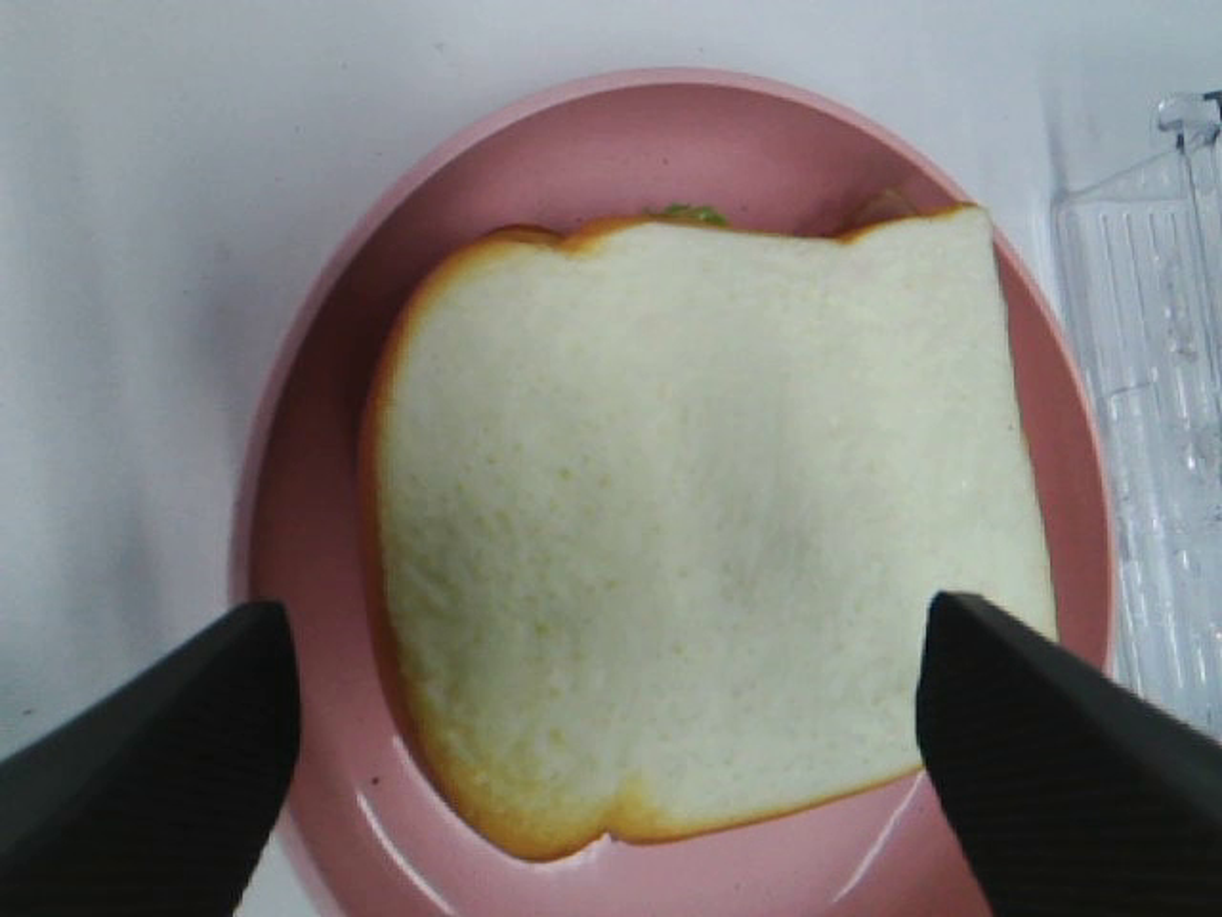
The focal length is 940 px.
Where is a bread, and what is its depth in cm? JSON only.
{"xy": [684, 467], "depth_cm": 18.4}
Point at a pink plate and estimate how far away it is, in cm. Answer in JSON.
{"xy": [778, 157], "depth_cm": 21.8}
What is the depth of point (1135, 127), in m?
0.308
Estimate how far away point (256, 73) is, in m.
0.188
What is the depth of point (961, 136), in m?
0.273
